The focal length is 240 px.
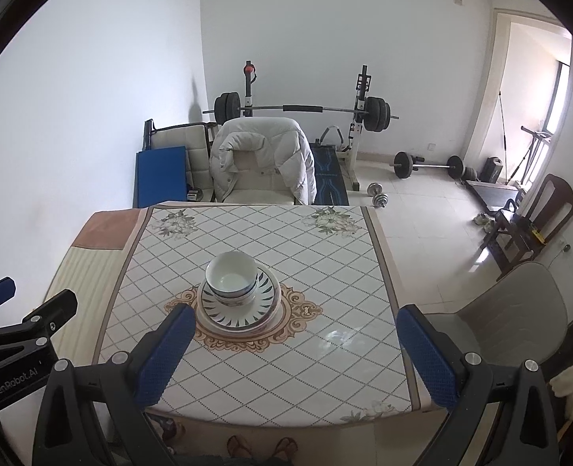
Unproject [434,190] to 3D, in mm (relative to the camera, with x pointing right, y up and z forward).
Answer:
(1502, 435, 2138)

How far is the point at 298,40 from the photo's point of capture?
1621mm

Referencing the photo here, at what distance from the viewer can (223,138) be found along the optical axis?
1182 mm

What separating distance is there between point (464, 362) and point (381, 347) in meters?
0.494

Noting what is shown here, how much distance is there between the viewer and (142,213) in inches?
31.81

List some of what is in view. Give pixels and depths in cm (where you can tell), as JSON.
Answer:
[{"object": "bowls", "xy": [231, 278], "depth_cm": 54.1}, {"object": "barbell rack", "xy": [301, 109], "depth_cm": 179.5}, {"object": "grey chair", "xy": [507, 315]}]

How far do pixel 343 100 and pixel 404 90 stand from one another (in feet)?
2.060

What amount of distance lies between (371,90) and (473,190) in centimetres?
156.3

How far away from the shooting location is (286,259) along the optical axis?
66.7 centimetres

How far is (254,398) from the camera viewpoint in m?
0.411

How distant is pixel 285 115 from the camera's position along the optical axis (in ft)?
6.827

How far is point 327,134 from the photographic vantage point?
2194mm

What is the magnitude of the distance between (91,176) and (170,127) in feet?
1.877

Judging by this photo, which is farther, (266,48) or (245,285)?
(266,48)

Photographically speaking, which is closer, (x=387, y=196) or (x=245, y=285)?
(x=245, y=285)

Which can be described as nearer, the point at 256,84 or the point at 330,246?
the point at 330,246

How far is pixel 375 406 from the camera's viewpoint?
38.7 centimetres

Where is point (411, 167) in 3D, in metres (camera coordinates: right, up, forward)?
(1.196, 0.639, 2.072)
